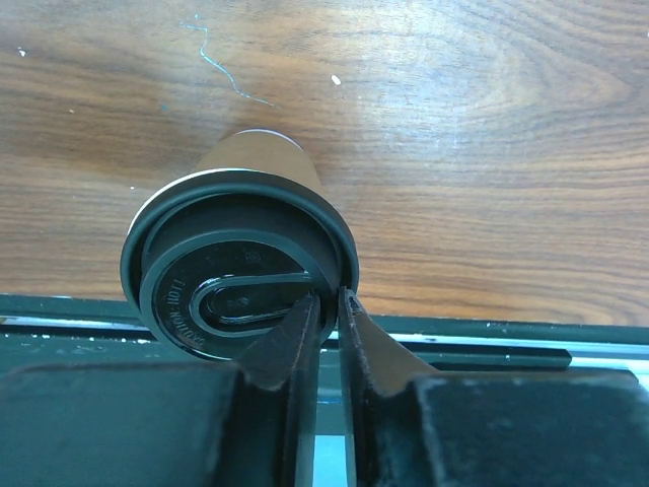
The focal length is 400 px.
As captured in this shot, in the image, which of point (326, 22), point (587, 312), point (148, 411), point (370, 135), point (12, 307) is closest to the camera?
point (148, 411)

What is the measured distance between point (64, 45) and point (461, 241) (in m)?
0.249

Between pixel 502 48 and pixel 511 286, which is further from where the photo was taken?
pixel 511 286

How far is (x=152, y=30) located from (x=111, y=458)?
0.210 m

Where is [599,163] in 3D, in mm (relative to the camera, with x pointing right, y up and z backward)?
(166, 53, -244)

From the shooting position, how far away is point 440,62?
205 millimetres

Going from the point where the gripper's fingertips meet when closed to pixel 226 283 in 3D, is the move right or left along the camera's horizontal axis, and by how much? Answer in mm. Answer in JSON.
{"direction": "left", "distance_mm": 35}

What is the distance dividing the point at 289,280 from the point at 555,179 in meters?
0.196

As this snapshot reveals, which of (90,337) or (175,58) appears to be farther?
(90,337)

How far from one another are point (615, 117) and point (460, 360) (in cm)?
20.9

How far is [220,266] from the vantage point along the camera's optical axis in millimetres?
137

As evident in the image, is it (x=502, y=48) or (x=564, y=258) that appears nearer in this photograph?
(x=502, y=48)

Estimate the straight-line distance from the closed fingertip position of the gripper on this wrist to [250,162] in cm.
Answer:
5.9

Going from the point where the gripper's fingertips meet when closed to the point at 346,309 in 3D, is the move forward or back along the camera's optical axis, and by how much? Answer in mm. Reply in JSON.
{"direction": "back", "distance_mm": 22}

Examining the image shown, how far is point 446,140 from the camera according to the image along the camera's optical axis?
0.229 m

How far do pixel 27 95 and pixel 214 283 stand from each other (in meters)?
0.157

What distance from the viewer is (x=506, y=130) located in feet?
0.749

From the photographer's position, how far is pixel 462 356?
1.094ft

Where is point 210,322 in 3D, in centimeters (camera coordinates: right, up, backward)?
(-4.6, -2.7, -14.9)

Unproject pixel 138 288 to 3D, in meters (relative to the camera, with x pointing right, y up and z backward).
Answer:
(-0.073, -0.015, -0.150)

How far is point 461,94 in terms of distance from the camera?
0.215m

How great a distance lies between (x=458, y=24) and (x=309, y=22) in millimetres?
74

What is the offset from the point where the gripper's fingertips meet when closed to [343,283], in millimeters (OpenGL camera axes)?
(6, 5, -6)

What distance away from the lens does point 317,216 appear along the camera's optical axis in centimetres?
13.9

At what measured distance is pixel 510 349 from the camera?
1.120 ft

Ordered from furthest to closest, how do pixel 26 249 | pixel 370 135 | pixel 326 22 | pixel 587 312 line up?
1. pixel 587 312
2. pixel 26 249
3. pixel 370 135
4. pixel 326 22

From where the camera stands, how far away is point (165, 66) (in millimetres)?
197
